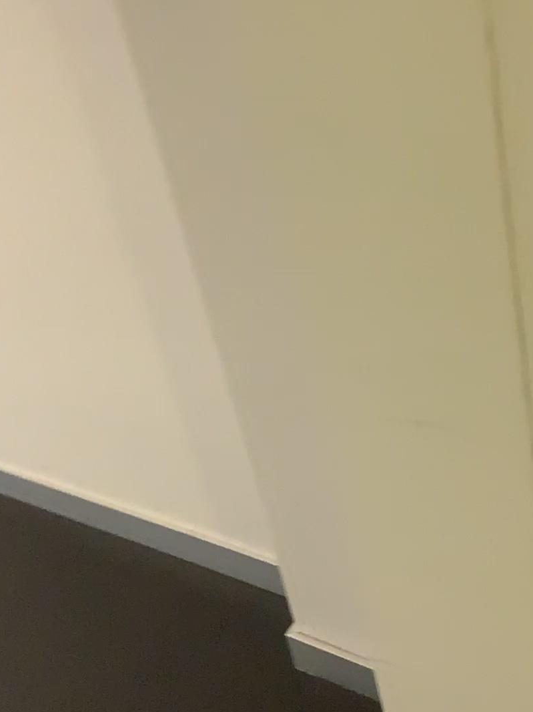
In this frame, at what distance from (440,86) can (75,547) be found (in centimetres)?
156

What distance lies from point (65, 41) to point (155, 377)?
23.1 inches

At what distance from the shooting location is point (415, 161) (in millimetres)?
959

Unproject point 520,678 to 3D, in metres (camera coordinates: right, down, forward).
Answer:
(0.31, 0.39, 1.28)

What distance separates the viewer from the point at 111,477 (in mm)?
2124

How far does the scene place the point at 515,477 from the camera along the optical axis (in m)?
1.10

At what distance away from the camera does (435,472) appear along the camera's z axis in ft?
3.84

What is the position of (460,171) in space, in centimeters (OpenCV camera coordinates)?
(17, -16, 93)

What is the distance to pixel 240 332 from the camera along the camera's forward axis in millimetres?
1430

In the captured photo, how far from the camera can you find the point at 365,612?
1.40 meters

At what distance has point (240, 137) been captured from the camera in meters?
1.12

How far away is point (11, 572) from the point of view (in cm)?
220

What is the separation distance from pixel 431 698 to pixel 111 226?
0.85 metres

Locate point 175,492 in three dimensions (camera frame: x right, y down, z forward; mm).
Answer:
(-169, 255, 2006)

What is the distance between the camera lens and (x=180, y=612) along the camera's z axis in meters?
1.99
